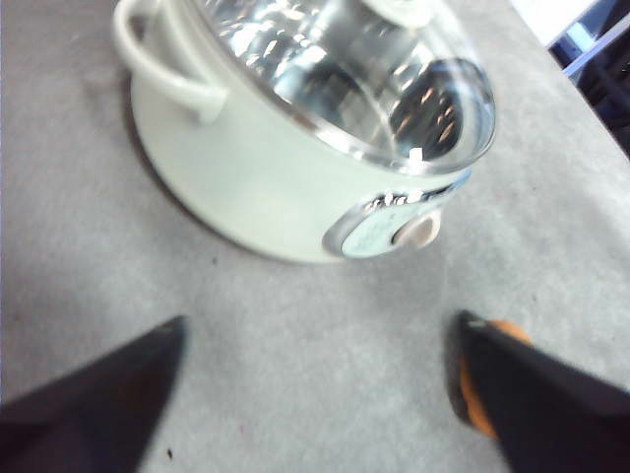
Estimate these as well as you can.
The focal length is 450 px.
Input: Which is closer to where the photo was taken from, the pot at 265,177 or the spot at pixel 412,390?
Output: pot at 265,177
Input: depth of the spot at pixel 296,160
[centimetres] Number only.
Output: 23.9
Input: Tell me if the spot at pixel 165,297 is farther away than the spot at pixel 94,74. True or false?
Output: false
